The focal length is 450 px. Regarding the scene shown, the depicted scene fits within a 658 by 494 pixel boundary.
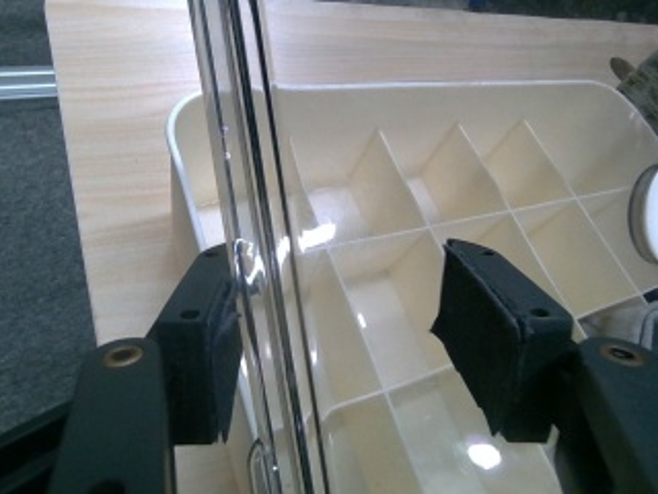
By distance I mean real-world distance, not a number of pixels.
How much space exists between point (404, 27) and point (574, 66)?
0.198 m

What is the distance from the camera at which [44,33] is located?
1.032m

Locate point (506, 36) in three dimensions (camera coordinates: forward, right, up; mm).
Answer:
(448, 174, 208)

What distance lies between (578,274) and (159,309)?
24.4 cm

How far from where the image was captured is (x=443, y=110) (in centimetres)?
25.2

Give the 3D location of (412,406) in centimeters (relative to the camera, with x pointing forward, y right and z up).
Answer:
(22.5, 4.1, -8.0)

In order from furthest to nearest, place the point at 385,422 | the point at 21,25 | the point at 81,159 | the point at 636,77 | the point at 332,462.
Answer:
the point at 21,25
the point at 636,77
the point at 81,159
the point at 332,462
the point at 385,422

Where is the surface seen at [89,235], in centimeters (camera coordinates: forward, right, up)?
(21.0, -11.8, 0.6)

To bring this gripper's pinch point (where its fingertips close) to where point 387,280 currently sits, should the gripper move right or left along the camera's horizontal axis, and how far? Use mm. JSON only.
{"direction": "right", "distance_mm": 29}

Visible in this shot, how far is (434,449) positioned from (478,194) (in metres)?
0.141

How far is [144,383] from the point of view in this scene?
0.201ft

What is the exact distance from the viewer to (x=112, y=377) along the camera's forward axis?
0.206ft

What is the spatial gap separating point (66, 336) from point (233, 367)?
32.22 inches

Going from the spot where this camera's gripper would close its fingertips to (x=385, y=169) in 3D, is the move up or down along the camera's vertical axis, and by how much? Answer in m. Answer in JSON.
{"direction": "up", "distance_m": 0.048}

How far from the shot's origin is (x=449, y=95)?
24.3cm

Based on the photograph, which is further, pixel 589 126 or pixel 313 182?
pixel 589 126

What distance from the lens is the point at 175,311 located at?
7.4cm

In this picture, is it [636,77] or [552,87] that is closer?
[552,87]

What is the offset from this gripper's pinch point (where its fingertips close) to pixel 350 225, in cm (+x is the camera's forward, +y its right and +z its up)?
(14.9, 0.9, 1.9)

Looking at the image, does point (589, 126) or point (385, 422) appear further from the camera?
point (589, 126)

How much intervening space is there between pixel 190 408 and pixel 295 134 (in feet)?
0.542

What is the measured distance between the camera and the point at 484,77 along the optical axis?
40.0 centimetres

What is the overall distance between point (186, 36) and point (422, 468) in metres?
0.299

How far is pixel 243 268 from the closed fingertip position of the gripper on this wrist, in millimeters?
30

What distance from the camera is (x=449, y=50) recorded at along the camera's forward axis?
15.76 inches

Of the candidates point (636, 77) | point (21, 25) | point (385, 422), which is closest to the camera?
point (385, 422)

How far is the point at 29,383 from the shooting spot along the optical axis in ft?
2.313
